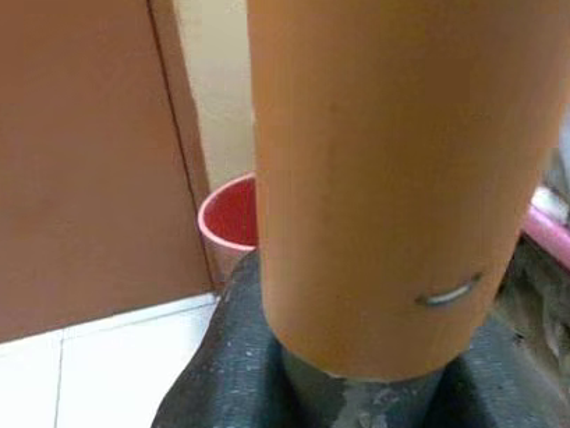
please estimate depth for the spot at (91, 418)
102.4 centimeters

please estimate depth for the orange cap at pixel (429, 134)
5.6 centimeters

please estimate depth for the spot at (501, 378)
6.3 centimeters

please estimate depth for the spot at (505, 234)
6.5 centimeters

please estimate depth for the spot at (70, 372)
112.2 centimeters

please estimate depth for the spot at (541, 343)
100.2 centimeters

